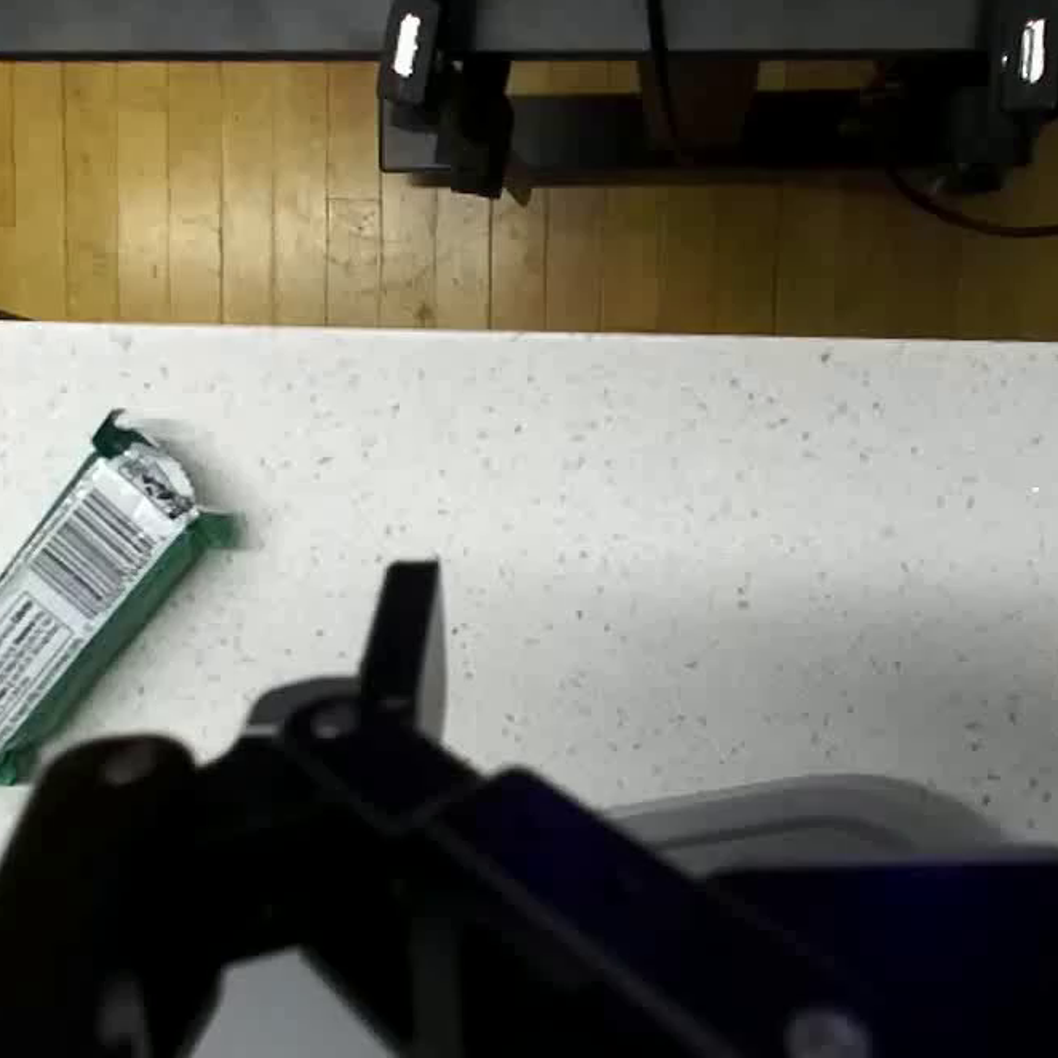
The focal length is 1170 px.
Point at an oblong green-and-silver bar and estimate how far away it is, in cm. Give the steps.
Pixel: (64, 612)
Opposite edges: (6, 565), (121, 654)
Span in the image = √((121 - 6)² + (654 - 565)²) = 145 px
True span ≈ 4.3 cm
Depth = focal length × true span / span in the image = 1170 × 4.3 / 145 = 34.7 cm
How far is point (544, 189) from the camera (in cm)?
119.9
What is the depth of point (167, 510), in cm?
34.1
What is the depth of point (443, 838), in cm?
9.0
